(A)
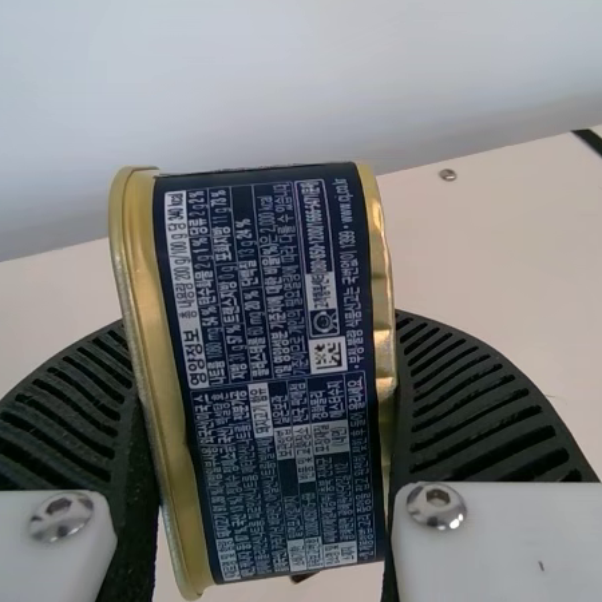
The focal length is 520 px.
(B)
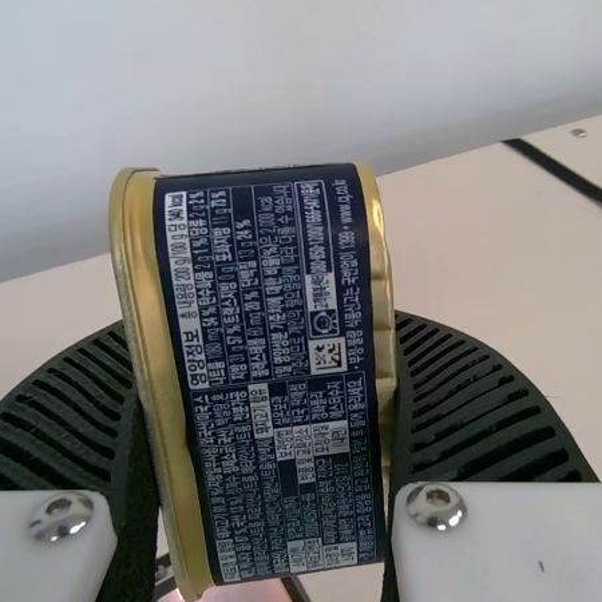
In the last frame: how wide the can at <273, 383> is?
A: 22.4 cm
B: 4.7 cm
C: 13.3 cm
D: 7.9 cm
B
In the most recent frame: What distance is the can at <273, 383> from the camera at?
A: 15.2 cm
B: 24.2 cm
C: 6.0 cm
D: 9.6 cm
D
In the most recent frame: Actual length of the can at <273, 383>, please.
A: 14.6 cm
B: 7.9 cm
B
